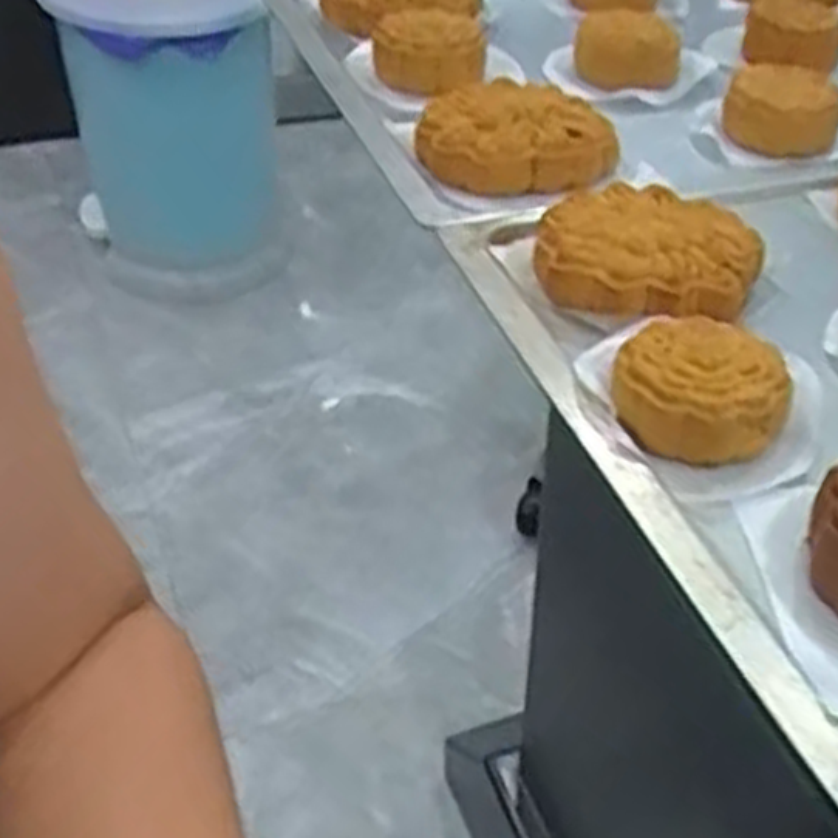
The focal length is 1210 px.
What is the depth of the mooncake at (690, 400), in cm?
41.6
